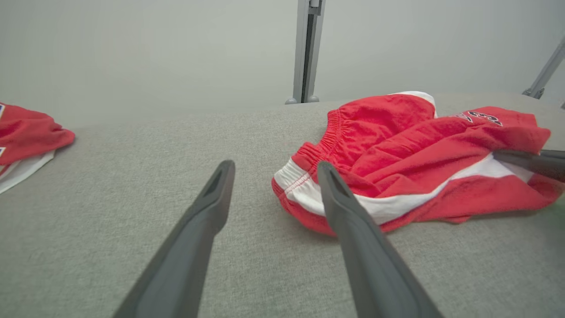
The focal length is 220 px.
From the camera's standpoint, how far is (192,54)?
54.9 cm

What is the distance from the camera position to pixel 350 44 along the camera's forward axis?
625mm

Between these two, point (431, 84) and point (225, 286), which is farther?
point (431, 84)

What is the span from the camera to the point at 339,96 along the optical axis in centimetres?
72.4

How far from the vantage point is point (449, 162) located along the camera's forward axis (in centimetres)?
20.2

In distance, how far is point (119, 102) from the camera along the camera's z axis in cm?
57.9

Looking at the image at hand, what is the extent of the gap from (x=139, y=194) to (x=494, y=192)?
13.04 inches

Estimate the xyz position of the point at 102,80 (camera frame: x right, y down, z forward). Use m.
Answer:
(-0.462, -0.187, 0.536)

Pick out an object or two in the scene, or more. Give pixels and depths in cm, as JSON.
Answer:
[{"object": "garment", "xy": [397, 145], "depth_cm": 21.7}]

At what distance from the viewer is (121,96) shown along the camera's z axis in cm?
57.0

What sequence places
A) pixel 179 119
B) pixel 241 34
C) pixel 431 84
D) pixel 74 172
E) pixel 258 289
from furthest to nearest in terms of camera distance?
pixel 431 84, pixel 241 34, pixel 179 119, pixel 74 172, pixel 258 289

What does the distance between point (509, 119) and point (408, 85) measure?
58.2 cm

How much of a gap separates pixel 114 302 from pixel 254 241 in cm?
10.0

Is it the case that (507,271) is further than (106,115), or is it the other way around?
(106,115)

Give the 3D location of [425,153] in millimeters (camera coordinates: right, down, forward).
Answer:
(134, 1, 200)

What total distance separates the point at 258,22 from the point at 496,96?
0.558m

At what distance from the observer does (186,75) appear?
0.576m

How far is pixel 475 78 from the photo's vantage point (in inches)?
30.90
